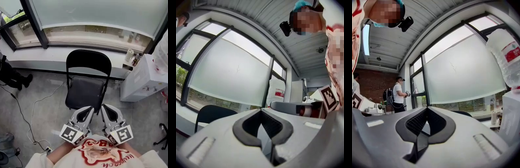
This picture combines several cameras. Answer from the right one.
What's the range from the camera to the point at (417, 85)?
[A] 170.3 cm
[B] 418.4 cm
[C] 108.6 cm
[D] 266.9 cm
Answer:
[A] 170.3 cm
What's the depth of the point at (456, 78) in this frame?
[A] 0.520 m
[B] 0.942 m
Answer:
[B] 0.942 m
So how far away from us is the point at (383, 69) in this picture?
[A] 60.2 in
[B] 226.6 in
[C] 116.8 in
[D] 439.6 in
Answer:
[A] 60.2 in
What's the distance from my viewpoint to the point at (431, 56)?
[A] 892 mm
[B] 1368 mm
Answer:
[B] 1368 mm
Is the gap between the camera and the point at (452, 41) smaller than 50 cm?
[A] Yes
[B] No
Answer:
[B] No
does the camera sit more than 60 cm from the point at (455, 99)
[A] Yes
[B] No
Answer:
[A] Yes
